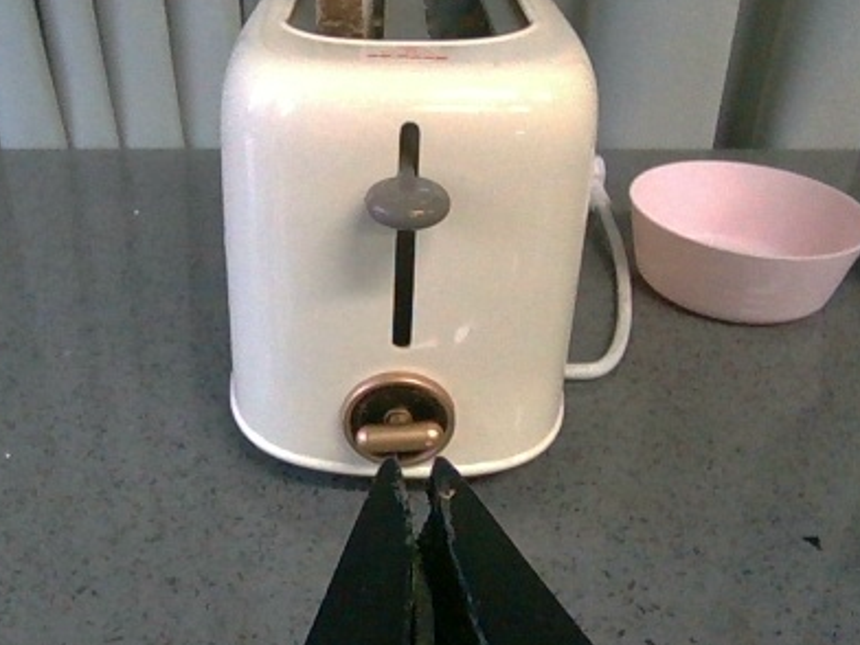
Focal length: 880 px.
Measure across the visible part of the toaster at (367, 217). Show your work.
Real size ≈ 11.9 cm
Edge pixels: (224, 217), (584, 217)
Size in the image = 584 − 224 = 360 px
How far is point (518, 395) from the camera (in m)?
0.310
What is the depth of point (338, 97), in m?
0.263
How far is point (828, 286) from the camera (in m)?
0.420
